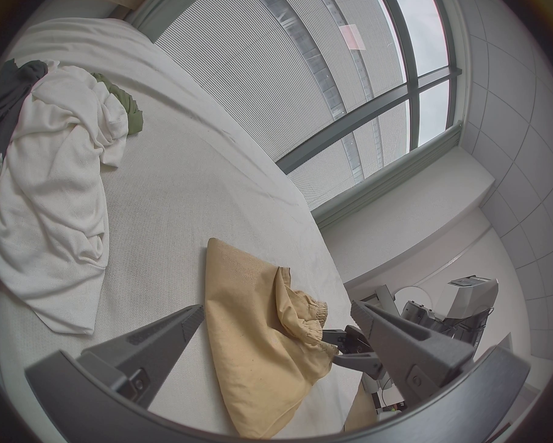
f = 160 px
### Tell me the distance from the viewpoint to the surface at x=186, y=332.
Close to 6.5 centimeters.

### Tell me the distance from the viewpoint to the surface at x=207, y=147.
Close to 36.5 centimeters.

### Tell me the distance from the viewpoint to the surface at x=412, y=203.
Close to 159.1 centimeters.

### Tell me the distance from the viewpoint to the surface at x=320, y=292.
Close to 50.6 centimeters.

